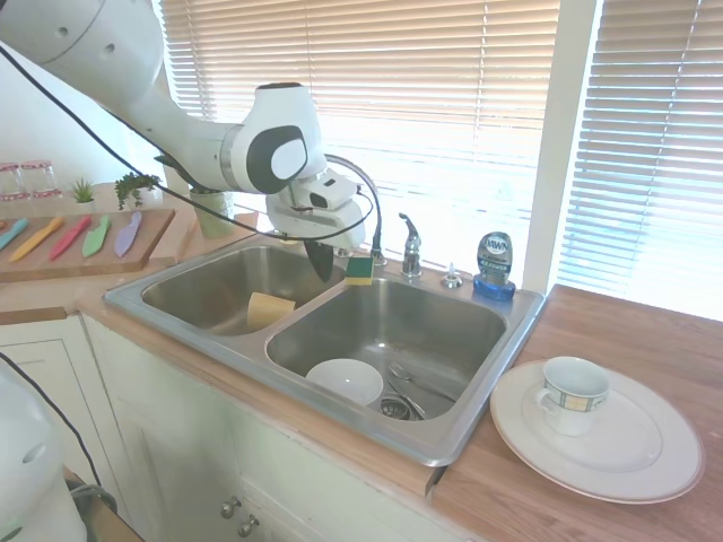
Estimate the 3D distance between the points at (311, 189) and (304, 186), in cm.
1.1
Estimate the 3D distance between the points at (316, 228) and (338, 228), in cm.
5.3
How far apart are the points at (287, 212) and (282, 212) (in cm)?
1.3
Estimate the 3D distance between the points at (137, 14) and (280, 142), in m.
0.222
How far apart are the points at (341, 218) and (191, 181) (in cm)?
22.7
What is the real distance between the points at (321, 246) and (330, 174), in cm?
13.5
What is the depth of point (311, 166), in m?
0.674
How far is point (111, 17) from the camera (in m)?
0.376
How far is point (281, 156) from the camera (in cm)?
59.0
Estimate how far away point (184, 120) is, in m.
0.596
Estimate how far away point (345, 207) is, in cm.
69.2
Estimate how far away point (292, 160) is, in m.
0.608
